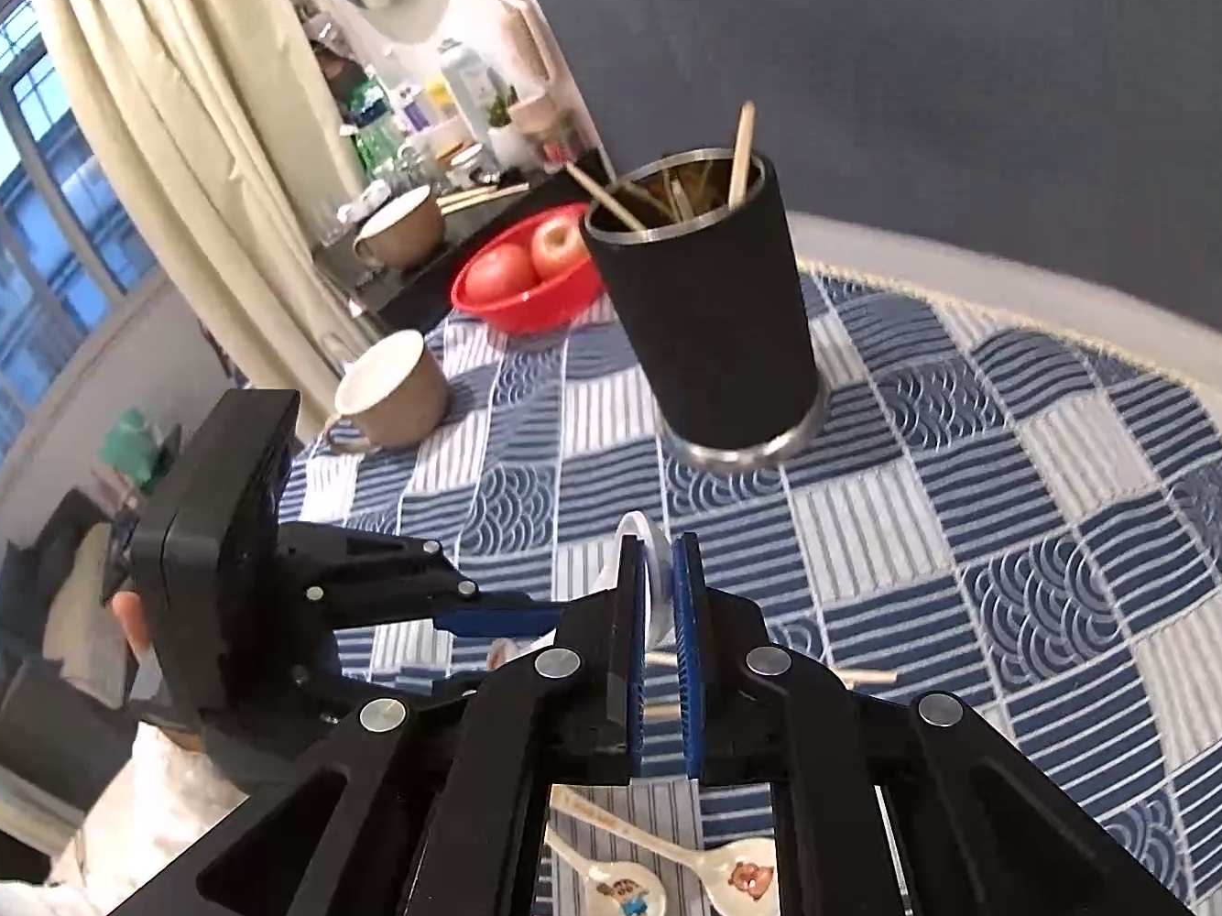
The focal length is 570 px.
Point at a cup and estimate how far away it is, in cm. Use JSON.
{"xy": [705, 292], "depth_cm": 26.4}
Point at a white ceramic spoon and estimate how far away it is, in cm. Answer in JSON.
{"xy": [741, 876], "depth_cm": 18.1}
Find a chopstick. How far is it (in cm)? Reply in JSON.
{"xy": [609, 201], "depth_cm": 30.0}
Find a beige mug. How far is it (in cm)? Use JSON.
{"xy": [390, 392], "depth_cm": 42.8}
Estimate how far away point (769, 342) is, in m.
0.29
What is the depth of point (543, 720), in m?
0.07
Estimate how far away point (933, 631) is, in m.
0.23
